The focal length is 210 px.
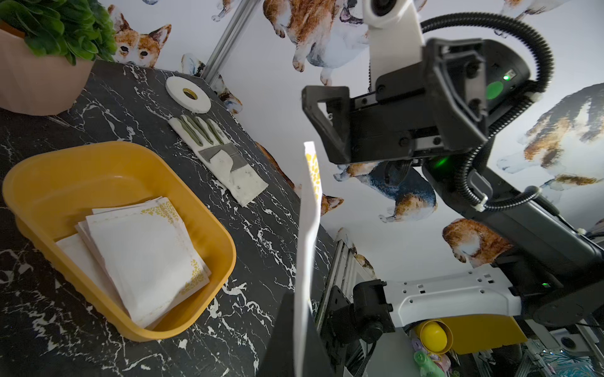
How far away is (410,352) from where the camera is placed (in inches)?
24.89

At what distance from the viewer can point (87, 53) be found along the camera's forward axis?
25.6 centimetres

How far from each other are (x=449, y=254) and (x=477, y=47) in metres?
0.662

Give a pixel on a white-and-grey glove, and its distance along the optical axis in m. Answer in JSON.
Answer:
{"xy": [223, 159], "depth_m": 0.521}

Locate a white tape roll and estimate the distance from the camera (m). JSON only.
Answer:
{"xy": [188, 95], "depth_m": 0.590}

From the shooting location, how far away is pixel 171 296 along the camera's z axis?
273mm

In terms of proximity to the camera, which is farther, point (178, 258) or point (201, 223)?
point (201, 223)

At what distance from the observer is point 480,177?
0.737 feet

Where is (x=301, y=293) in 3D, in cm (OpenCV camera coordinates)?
(0.2, 3.7, 7.7)

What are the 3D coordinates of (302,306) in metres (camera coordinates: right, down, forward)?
(0.003, 0.041, 0.076)

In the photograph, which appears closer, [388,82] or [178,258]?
[388,82]

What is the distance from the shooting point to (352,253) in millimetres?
727

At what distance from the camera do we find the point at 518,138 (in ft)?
1.644

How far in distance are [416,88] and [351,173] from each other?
514mm

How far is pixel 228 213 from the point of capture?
0.450m

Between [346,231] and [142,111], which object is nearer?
[142,111]

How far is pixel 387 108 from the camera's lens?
178mm

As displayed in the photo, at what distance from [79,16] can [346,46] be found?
1.796 ft

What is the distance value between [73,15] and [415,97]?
0.372 meters
